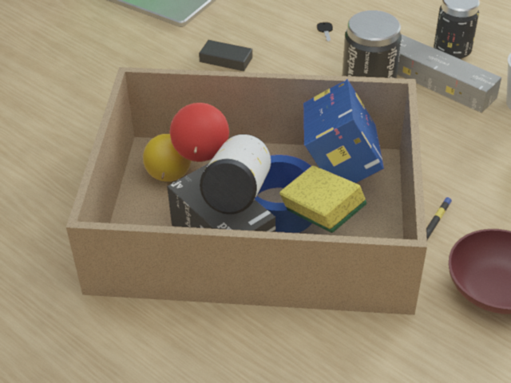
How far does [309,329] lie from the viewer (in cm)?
102.2

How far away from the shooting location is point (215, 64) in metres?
1.39

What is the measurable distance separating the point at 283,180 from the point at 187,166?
0.13 meters

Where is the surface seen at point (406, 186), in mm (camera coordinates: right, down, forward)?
(192, -7, 1108)

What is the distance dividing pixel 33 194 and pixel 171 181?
187mm

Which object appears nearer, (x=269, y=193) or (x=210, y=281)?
(x=210, y=281)

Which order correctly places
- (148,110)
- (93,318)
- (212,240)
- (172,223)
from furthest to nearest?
1. (148,110)
2. (172,223)
3. (93,318)
4. (212,240)

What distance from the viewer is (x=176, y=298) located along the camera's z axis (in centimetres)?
105.2

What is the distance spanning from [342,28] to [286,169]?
40.1cm

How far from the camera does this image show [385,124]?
1209 millimetres

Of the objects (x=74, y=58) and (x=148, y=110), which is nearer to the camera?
(x=148, y=110)

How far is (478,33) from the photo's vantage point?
144.4 centimetres

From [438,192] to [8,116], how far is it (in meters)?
0.64

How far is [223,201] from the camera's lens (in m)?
0.99

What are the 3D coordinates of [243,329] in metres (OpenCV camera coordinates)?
(-0.014, 0.162, 1.023)

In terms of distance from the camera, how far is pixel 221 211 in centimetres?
99.9

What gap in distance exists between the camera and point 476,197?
1173mm

